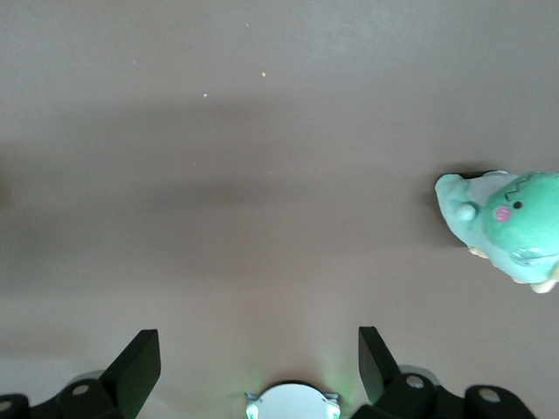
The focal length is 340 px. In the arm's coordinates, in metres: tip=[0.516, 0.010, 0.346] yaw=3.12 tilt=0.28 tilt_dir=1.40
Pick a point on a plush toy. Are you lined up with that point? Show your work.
Plush toy: at (501, 213)
Spot straight below the gripper: (281, 159)
Gap right in the image: about 0.241 m
Gap up in the image: about -0.025 m
Image right, in the arm's axes = (cos(yaw), sin(yaw)) = (cos(3.12), sin(3.12)) = (-1.000, 0.022)
Image up, in the arm's axes = (-sin(yaw), cos(yaw)) = (-0.022, -1.000)
Move = gap right * image right + gap up * image up = 0.241 * (-1.000, 0.022) + (-0.025) * (-0.022, -1.000) = (-0.240, 0.030) m
Goal = tip + move = (0.516, 0.010) + (-0.240, 0.030) = (0.276, 0.040) m
Length of the move = sqrt((-0.240)^2 + 0.030^2) = 0.242 m
Lined up (within 0.02 m)? 0.242 >= 0.02, so no
